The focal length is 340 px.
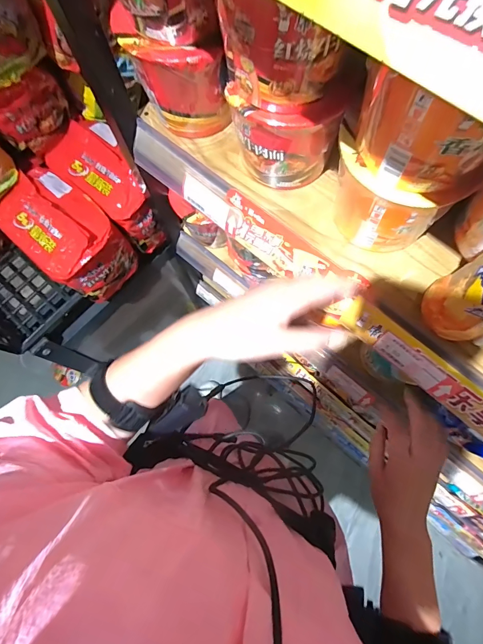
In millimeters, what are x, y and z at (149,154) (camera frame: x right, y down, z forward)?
(-118, -218, 467)

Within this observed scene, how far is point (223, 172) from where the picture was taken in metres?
0.421

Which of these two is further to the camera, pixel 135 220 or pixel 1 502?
pixel 135 220

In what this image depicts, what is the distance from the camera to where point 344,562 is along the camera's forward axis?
1.503ft

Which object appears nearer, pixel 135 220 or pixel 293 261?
pixel 293 261

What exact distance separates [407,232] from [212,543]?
324 mm

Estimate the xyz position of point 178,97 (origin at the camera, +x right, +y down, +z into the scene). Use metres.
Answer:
(-0.071, -0.258, 0.414)

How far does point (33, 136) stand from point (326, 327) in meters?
0.590

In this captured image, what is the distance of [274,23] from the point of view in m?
0.243

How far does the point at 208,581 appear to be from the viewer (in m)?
0.204

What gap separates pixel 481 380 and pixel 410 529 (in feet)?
0.584

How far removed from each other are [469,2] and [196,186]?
13.81 inches

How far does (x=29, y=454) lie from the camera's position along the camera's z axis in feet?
0.867

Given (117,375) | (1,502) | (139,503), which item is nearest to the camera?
(1,502)

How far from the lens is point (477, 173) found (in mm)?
264

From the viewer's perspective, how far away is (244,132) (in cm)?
35.6

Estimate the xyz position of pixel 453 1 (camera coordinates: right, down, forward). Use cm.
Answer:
(7.9, -11.8, 12.9)

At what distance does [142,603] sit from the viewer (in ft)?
0.573

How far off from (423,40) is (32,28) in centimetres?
55.2

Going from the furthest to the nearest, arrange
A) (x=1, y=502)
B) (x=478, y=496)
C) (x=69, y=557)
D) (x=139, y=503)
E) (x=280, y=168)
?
(x=478, y=496) > (x=280, y=168) > (x=139, y=503) > (x=1, y=502) > (x=69, y=557)

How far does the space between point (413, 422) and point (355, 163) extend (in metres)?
0.277

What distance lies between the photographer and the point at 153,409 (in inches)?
12.73

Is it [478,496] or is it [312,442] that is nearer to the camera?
[478,496]
